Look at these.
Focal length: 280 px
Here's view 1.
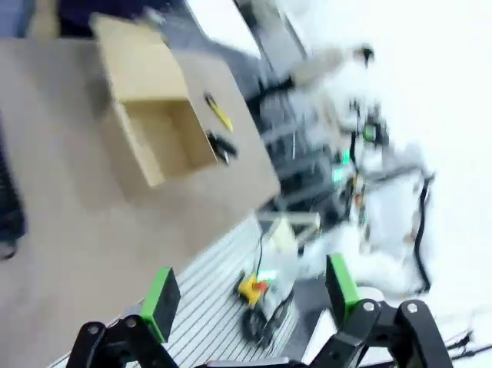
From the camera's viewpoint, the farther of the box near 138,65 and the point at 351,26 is the point at 351,26.
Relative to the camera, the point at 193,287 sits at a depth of 779 millimeters.
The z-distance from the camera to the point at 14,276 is 301 millimeters.
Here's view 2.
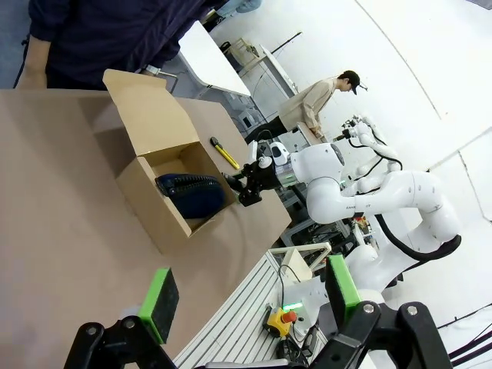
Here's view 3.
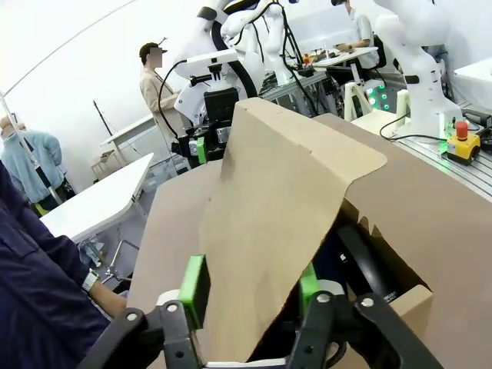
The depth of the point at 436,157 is 639 millimeters.
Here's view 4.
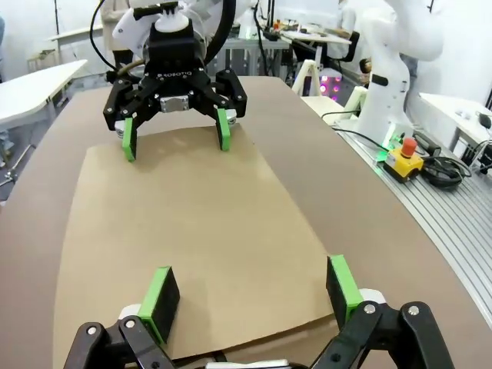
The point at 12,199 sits 314 millimeters from the camera.
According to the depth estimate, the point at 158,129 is 490 millimeters from the camera.
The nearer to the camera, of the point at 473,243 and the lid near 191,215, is the lid near 191,215.
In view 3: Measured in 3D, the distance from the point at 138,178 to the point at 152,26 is 3222 millimeters.
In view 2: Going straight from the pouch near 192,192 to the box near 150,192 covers 99 millimeters.
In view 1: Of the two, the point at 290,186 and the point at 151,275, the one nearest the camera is the point at 151,275.
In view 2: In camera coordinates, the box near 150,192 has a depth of 508 millimeters.
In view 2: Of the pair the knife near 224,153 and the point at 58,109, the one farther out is the knife near 224,153.
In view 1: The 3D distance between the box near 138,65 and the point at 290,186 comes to 2556 millimeters.
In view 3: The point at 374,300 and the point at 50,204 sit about 2669 millimeters from each other.
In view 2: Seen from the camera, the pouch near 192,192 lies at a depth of 579 millimeters.
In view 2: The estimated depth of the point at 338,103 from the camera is 3911 millimeters.
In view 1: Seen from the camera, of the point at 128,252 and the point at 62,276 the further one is the point at 128,252.
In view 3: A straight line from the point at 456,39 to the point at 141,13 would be 3797 millimeters long.
